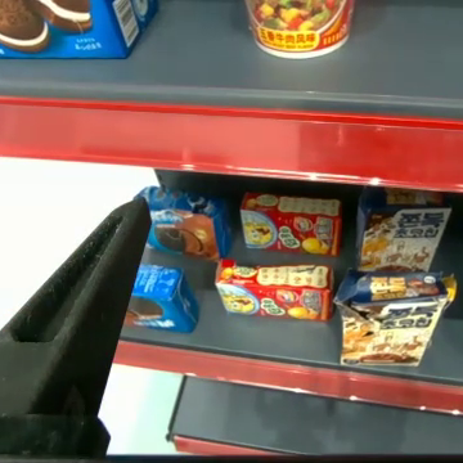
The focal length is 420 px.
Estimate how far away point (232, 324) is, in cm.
57.8
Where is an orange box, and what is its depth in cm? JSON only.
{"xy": [278, 291], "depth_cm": 52.7}
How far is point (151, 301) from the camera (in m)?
0.523
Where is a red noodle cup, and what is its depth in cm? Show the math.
Location: (299, 26)
Edges: (251, 28), (349, 28)
Size in pixels = 349 - 251 = 98 px
Real size ≈ 6.0 cm
Distance = focal length · real size / size in pixels = 420 · 6.0 / 98 = 25.7 cm
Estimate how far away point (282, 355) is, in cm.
55.0
